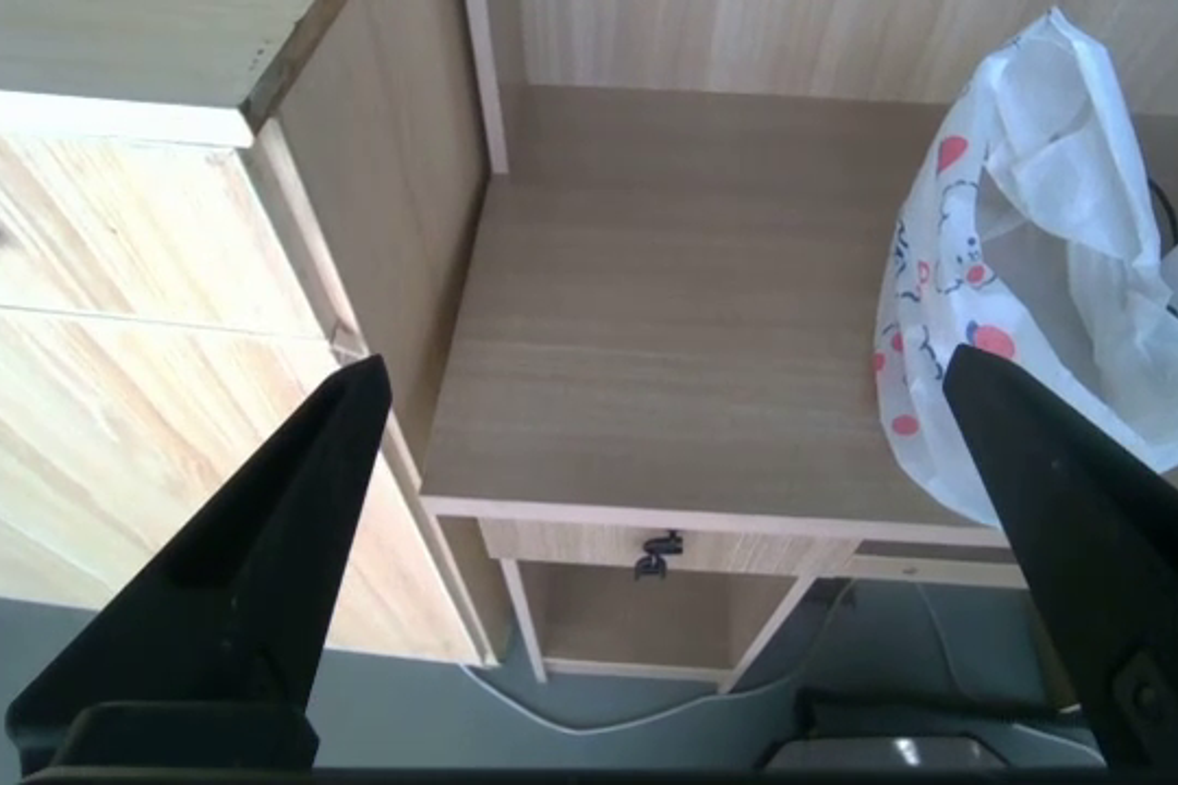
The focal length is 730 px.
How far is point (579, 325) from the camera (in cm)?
57.0
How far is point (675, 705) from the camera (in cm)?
108.6
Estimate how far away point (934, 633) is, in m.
1.148
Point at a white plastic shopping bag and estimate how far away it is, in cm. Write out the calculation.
Location: (1085, 323)
Endpoints: (877, 325), (1156, 223)
Size in the image = sqrt((1156 - 877)^2 + (325 - 223)^2) = 297 px
Actual size: about 21.5 cm
Depth = focal length * actual size / size in the image = 730 * 21.5 / 297 = 52.8 cm
